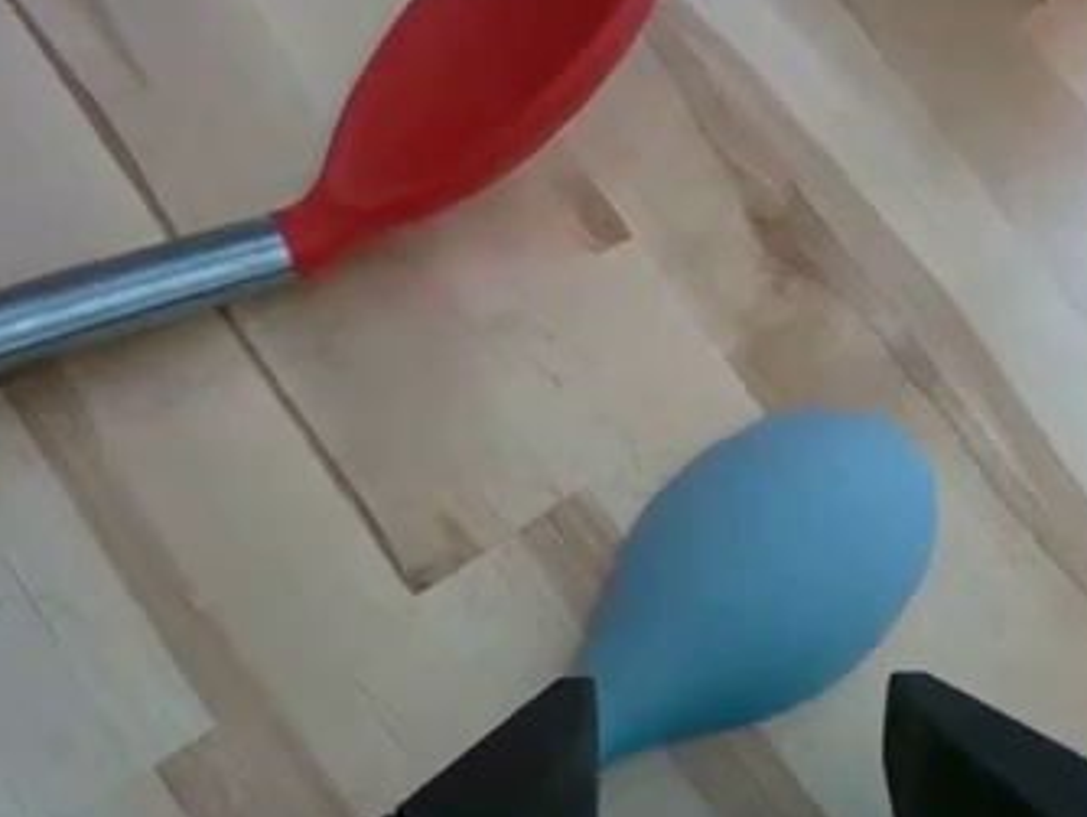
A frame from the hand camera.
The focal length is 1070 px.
Q1. Suppose the red spoon at (506, 47) stays put and the pale-blue silicone spoon at (779, 545) is blown away from it. Would the pale-blue silicone spoon at (779, 545) drift to the right in the photo?
A1. yes

Q2. Scanning the picture left to right like English text, which would you reach first, the pale-blue silicone spoon at (779, 545) or the red spoon at (506, 47)?
A2. the red spoon

Q3. If the photo is cropped starting at the lower edge, would the pale-blue silicone spoon at (779, 545) be removed before the red spoon at (506, 47)?
A3. yes

